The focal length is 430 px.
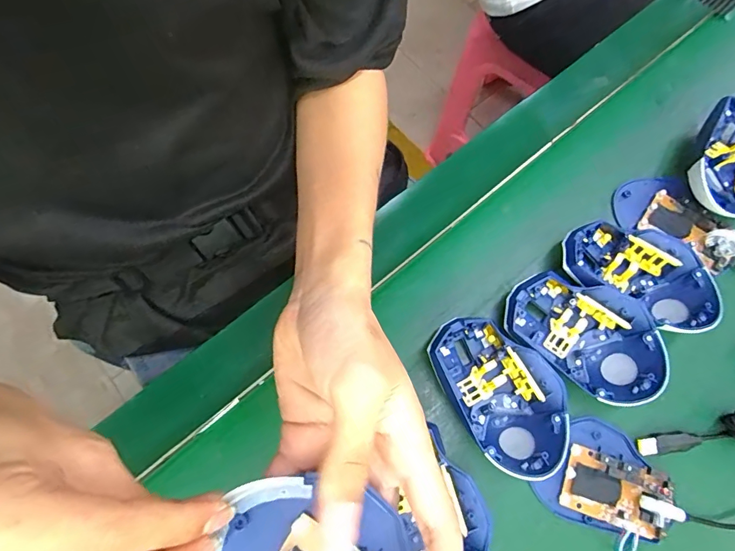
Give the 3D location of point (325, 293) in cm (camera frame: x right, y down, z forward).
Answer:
(-2.0, 0.9, 22.0)

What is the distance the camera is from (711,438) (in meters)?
0.298

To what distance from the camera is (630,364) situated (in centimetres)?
30.6

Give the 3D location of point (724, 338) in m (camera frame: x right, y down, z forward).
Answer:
(0.301, 0.053, 0.329)

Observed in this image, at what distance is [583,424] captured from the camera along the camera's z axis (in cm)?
31.6

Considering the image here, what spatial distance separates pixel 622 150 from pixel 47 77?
42.7cm

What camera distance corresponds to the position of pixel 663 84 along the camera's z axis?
388mm

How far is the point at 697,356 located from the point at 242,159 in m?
0.402

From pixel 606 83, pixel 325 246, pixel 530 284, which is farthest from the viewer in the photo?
pixel 606 83

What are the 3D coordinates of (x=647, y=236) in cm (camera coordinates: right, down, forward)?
(22.9, -3.2, 32.6)

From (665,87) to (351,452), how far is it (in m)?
0.446

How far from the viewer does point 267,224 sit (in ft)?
1.217

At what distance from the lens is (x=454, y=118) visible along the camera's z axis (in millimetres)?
1020

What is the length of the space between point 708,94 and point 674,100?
0.034 meters

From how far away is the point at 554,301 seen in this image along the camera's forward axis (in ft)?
1.076

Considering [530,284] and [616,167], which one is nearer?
[530,284]

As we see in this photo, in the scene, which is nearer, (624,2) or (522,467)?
(522,467)

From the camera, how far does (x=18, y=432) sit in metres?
0.170

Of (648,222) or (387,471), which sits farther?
(648,222)

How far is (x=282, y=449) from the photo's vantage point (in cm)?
22.1

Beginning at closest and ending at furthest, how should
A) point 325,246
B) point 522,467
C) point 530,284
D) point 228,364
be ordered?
1. point 325,246
2. point 522,467
3. point 530,284
4. point 228,364

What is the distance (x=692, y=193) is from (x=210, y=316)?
17.26 inches

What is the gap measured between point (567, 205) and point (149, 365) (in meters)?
0.405
